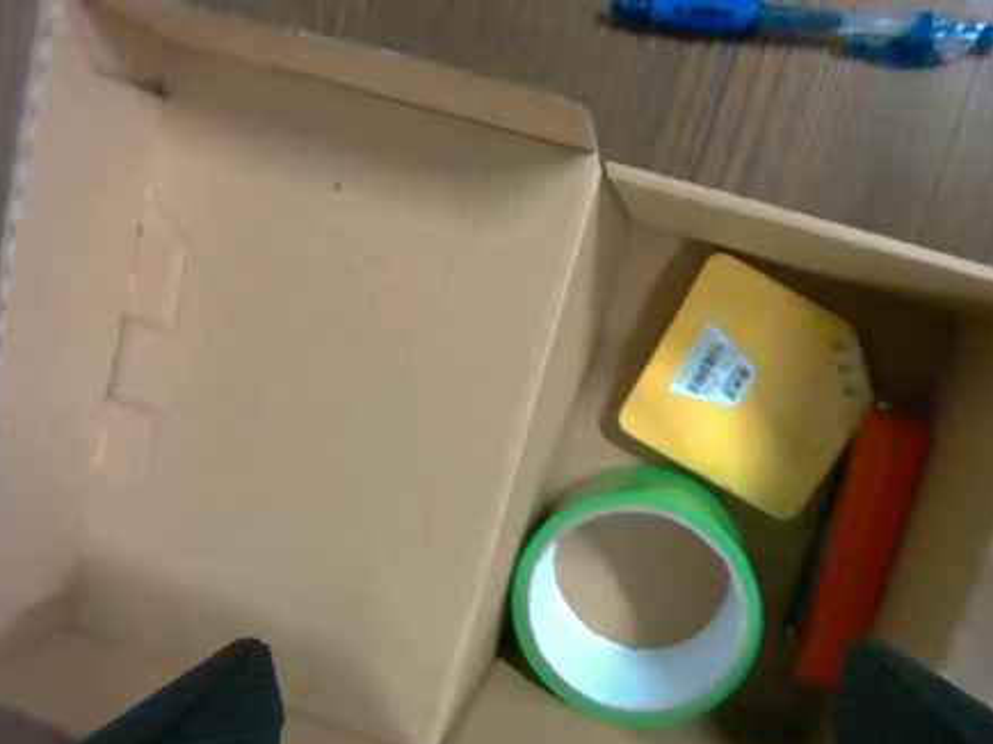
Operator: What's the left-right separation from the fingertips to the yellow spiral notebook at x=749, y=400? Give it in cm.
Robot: Right 7.1 cm.
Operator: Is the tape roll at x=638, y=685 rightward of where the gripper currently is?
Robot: Yep.
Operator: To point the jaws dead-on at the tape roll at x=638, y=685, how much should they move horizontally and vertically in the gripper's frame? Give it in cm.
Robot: Right 2.9 cm, down 15.0 cm.
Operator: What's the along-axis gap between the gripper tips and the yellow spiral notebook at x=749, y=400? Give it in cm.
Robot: 18.6 cm.
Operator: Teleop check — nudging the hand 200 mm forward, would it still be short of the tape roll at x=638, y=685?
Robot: Nope.
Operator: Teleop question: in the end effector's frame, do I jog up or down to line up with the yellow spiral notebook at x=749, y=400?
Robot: Down.
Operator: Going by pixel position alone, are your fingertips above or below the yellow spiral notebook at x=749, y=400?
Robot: Below.
